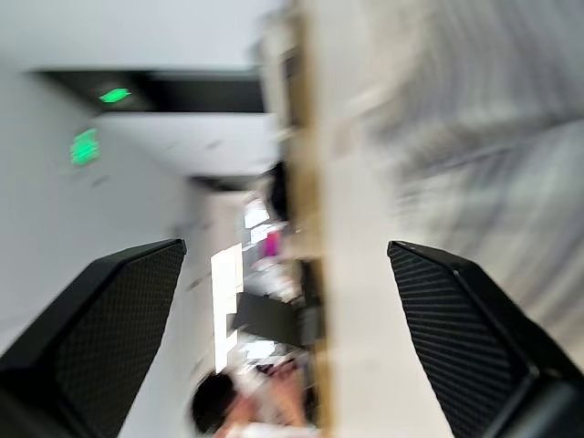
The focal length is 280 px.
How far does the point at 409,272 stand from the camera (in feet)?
0.291

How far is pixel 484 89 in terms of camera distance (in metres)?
0.120

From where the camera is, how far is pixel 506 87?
109mm

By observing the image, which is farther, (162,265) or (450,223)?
(450,223)

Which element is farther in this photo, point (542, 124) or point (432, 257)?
point (542, 124)

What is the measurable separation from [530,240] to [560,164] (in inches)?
1.11

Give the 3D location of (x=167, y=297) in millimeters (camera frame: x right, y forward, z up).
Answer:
(-39, 85, -20)

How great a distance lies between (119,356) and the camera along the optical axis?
6.2 centimetres

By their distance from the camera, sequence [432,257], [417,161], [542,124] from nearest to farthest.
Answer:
[432,257], [542,124], [417,161]

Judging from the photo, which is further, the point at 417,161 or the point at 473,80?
the point at 417,161

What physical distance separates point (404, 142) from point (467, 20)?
71 millimetres

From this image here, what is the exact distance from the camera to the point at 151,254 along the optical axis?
76mm

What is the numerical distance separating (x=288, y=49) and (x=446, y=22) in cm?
55.6

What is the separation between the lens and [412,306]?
8.7 cm

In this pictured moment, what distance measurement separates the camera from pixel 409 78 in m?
0.174

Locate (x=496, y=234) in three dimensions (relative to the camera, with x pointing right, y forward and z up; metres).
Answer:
(0.087, 0.118, -0.001)

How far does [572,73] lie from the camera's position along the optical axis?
0.085 m

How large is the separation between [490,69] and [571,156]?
53 mm

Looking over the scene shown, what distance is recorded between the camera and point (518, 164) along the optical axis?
0.351 ft

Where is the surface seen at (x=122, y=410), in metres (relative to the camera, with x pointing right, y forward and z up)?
(-0.038, 0.062, -0.040)

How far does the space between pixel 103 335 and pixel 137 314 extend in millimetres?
12

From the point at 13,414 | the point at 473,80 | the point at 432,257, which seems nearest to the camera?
the point at 13,414

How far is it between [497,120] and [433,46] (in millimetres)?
65
